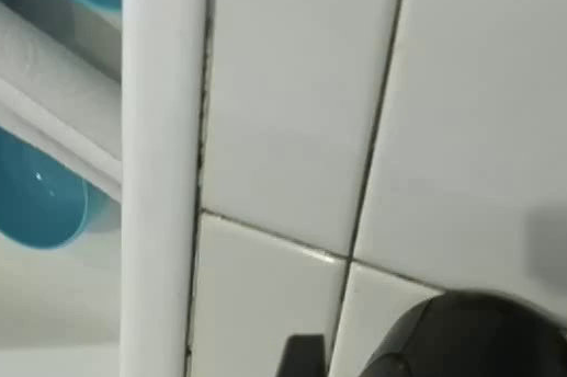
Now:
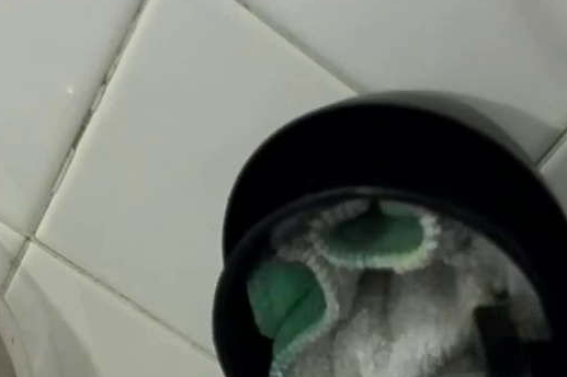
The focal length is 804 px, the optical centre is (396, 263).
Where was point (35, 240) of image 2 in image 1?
out of view
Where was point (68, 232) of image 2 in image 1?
out of view
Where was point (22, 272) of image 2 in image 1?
out of view
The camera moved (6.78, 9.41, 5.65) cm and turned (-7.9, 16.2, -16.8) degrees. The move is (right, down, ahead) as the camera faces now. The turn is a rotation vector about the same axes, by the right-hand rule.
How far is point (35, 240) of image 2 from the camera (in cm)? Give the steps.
Match in image 1: out of view, so can't triangulate
Depth ≈ 26.8 cm
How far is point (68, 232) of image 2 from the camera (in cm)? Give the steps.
Match in image 1: out of view, so can't triangulate
Depth ≈ 26.4 cm
